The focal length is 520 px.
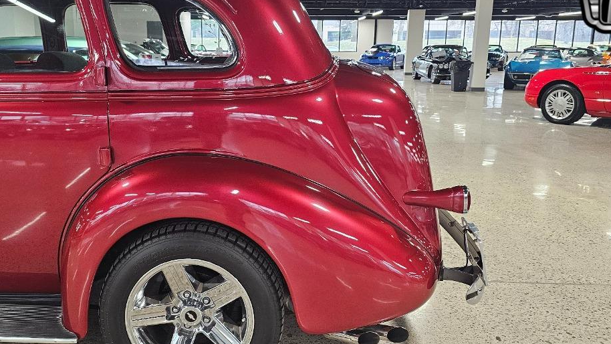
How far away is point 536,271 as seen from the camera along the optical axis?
3.45 metres

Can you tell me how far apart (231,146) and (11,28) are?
124cm

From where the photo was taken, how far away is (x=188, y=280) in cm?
199

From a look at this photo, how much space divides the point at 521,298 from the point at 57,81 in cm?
271

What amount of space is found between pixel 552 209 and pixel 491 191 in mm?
647

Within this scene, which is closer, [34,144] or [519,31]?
[34,144]

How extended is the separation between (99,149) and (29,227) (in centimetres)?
45

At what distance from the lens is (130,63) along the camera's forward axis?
1.99 meters

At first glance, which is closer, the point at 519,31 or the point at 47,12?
the point at 47,12

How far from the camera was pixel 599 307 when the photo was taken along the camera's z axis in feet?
9.87

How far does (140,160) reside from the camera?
198 cm

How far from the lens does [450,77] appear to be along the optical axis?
64.7ft

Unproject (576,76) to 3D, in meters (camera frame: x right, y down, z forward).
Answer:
(4.59, -1.62, 9.13)

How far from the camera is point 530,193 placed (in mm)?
5187

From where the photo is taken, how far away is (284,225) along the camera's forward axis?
191cm

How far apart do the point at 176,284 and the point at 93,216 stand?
409 mm

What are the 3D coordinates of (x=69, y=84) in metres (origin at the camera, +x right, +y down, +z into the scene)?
(-0.92, -0.34, 1.94)

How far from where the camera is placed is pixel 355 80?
2269 mm

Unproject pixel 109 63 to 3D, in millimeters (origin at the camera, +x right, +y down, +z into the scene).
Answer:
(-764, -422, 1957)

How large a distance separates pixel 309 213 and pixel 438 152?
5.47 metres

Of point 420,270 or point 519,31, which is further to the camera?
point 519,31
